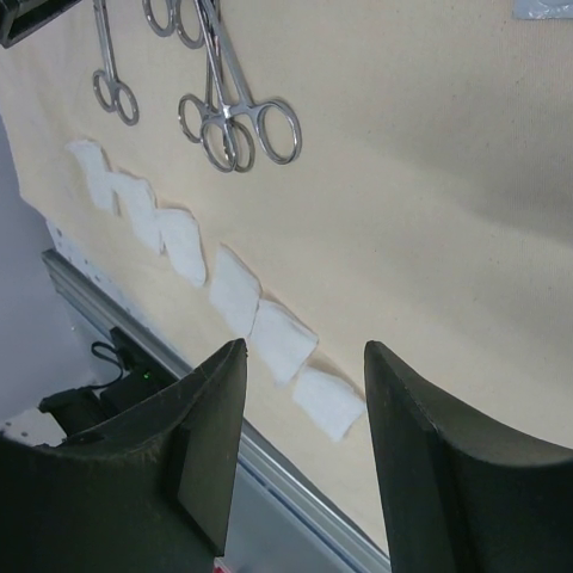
the tan wrap sheet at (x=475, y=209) horizontal side vs hand - right
fingertip advance needed to reach the tan wrap sheet - 5.9 centimetres
fingers to the steel scissors at (x=104, y=76) forward along the gripper's axis - 24.3 centimetres
lateral gap from the fingertips to the steel scissors at (x=104, y=76) - 14.2 centimetres left
